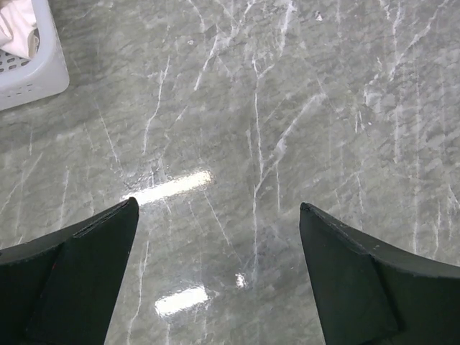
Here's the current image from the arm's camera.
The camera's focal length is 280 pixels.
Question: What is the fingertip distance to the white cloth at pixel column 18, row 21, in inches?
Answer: Approx. 14 in

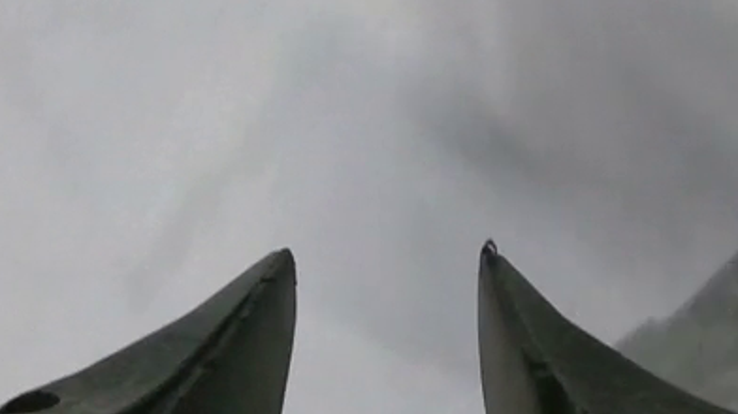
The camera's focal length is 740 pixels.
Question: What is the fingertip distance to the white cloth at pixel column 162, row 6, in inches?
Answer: Approx. 4 in

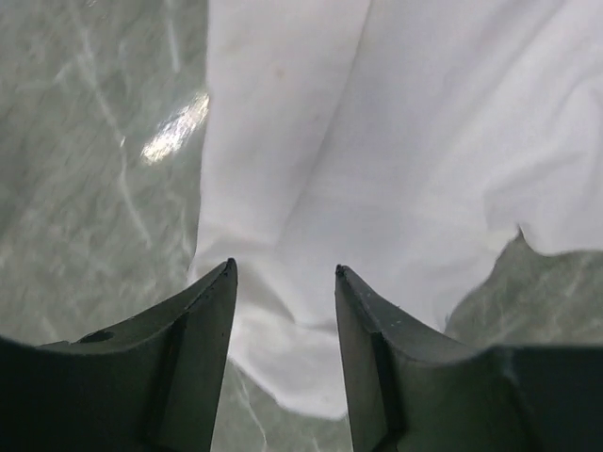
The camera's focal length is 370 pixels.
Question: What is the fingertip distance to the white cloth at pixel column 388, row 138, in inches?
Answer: Approx. 4 in

